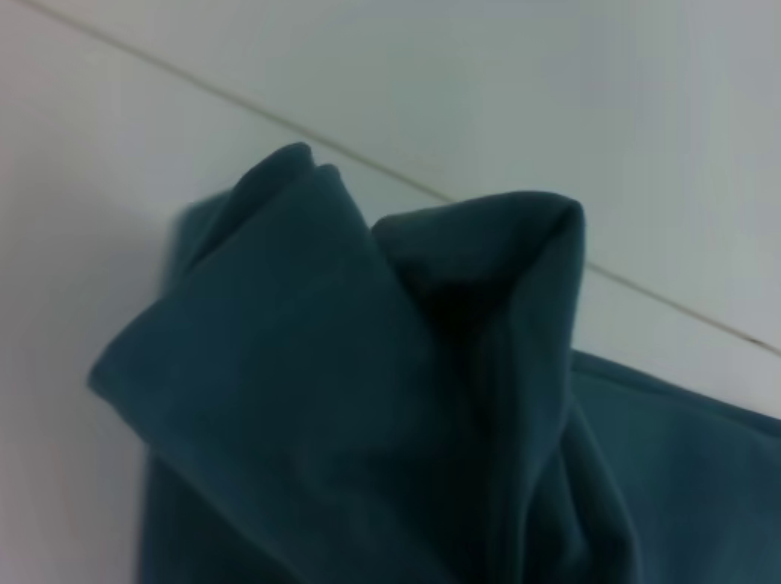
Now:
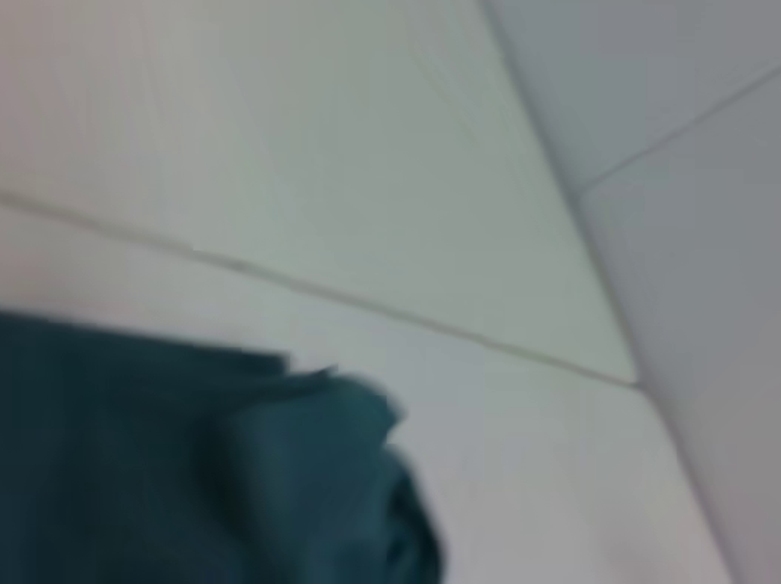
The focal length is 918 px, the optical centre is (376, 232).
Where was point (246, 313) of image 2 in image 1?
[754, 388]
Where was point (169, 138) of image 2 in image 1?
[695, 236]
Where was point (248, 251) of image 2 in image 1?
[751, 335]
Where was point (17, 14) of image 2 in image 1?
[602, 139]
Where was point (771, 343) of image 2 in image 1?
out of view
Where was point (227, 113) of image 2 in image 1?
[731, 212]
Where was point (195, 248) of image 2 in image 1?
[717, 330]
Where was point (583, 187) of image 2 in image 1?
out of view
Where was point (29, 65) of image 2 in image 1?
[611, 180]
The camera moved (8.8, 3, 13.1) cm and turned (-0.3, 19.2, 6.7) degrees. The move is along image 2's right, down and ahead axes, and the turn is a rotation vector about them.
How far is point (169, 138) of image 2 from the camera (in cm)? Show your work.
Same point in image 1: (695, 236)
Lens distortion: small
With the camera's turn undone = (695, 236) rotated by (0.3, -19.2, -6.7) degrees = (374, 213)
Shift in x = 374 - 169 = 205 px
Pixels from centre = 374 - 376 = -2 px
Depth = (focal length · move right - pixels from centre · move ahead) / shift = (918 · 8.8 - (-2) · 13.1) / 205 = (8078.4 - (-26.2)) / 205 = 8104.6 / 205 = 39.5 cm
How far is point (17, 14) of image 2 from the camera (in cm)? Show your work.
Same point in image 1: (602, 139)
Lens distortion: small
With the camera's turn undone = (602, 139) rotated by (0.3, -19.2, -6.7) degrees = (278, 129)
Shift in x = 278 - 17 = 261 px
Pixels from centre = 278 - 376 = -98 px
Depth = (focal length · move right - pixels from centre · move ahead) / shift = (918 · 8.8 - (-98) · 13.1) / 261 = (8078.4 - (-1283.8)) / 261 = 9362.2 / 261 = 35.9 cm
